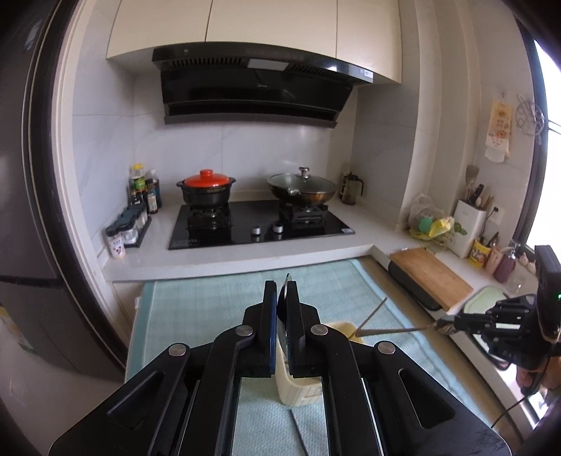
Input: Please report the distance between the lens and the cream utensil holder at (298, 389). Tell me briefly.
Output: Looks like 282 millimetres.
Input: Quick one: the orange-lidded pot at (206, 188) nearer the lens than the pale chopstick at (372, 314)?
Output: No
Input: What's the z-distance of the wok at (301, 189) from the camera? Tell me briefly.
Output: Depth: 856 millimetres.
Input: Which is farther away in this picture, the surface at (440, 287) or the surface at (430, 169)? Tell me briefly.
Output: The surface at (430, 169) is the more distant one.
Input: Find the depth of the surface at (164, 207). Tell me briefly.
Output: The surface at (164, 207) sits about 1028 millimetres away.
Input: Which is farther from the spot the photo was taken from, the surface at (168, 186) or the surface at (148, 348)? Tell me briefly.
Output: The surface at (168, 186) is farther.
